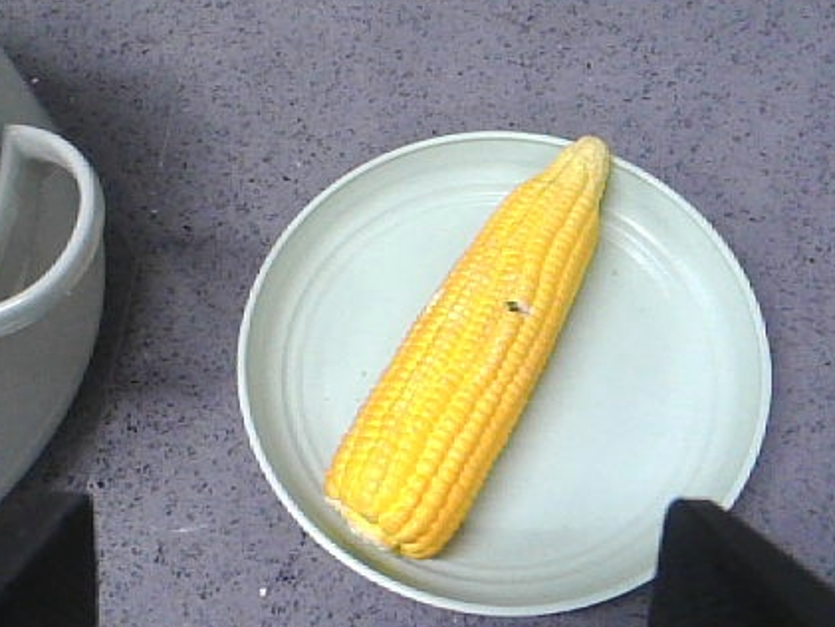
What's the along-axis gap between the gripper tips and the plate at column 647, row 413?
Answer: 23.0 cm
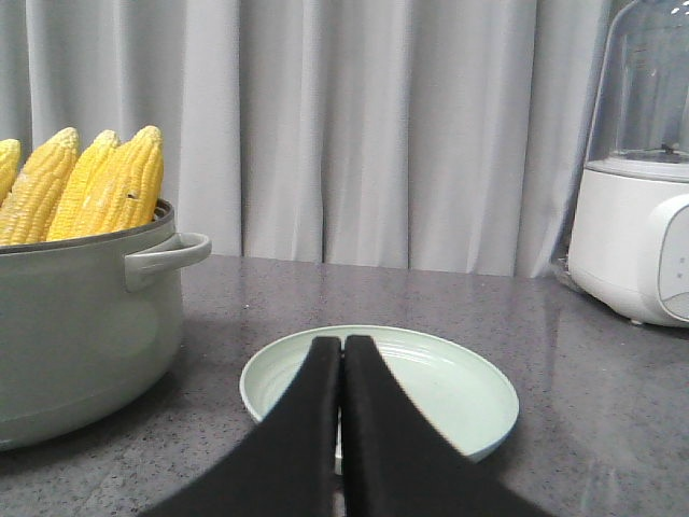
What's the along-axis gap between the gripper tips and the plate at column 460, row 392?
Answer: 23.4 cm
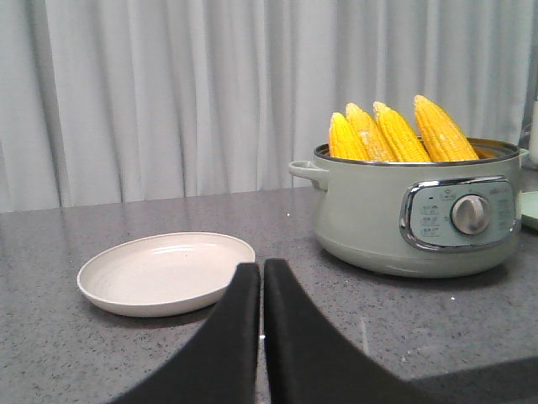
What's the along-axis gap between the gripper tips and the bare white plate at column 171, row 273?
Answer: 31.4 cm
